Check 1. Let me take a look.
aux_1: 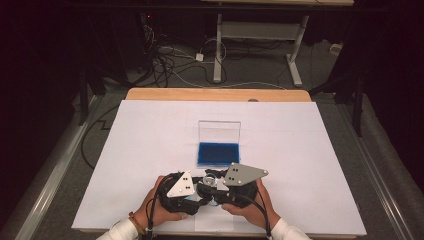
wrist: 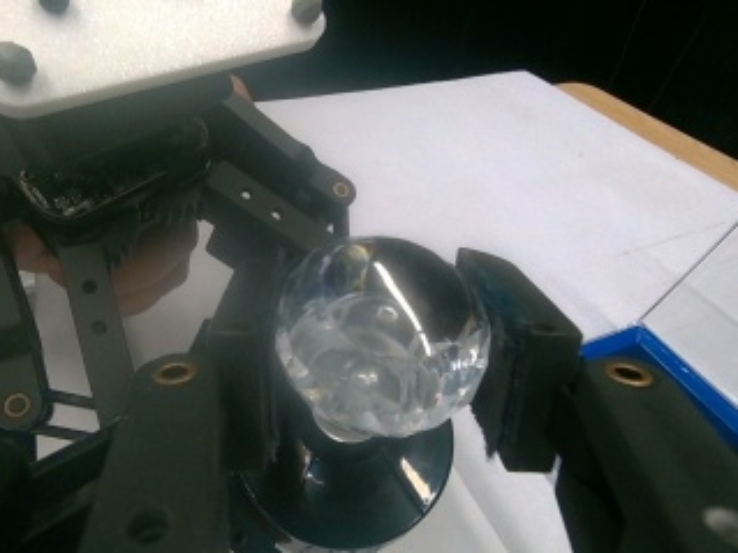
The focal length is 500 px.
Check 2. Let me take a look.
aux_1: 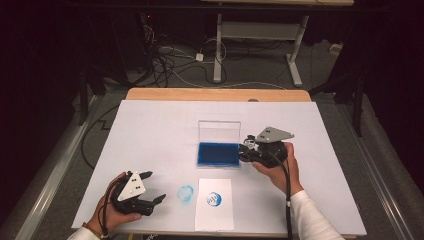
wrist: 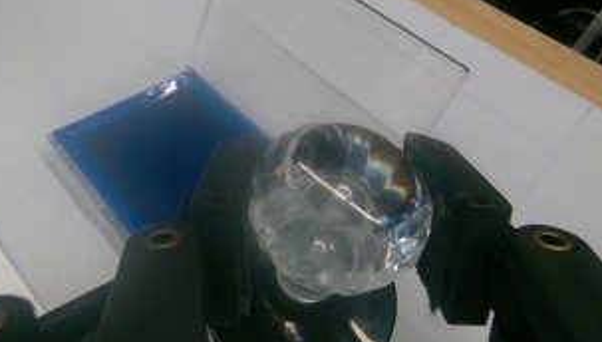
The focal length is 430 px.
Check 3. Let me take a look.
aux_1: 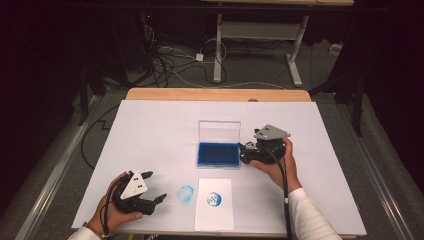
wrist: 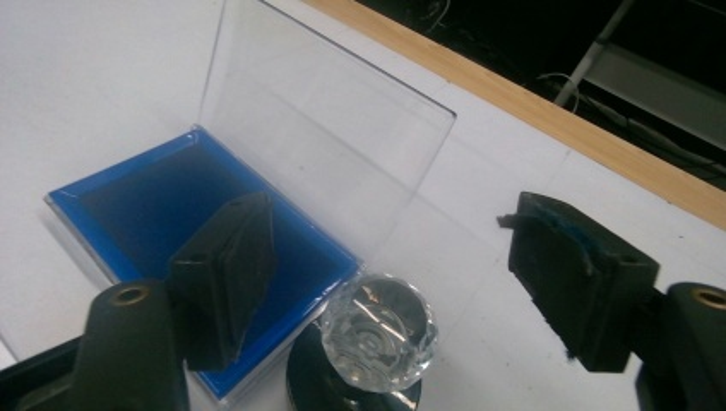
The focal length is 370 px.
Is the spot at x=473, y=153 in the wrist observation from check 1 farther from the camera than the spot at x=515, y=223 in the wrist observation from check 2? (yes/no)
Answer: Yes
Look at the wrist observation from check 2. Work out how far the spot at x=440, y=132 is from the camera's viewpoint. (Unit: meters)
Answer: 0.273 m
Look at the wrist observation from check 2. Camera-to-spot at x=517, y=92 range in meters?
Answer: 0.310 m
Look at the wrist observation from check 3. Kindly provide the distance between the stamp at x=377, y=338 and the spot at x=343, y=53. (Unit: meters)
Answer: 0.124 m
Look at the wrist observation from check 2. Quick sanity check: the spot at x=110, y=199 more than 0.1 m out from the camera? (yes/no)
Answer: Yes
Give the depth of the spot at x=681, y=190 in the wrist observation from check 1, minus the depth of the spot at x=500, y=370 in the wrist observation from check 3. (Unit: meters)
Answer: 0.230 m
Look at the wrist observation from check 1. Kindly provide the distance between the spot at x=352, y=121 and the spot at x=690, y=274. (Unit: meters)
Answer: 0.279 m
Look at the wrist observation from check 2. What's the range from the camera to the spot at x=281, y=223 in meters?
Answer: 0.084 m
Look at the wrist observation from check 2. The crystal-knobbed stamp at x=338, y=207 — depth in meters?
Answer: 0.084 m
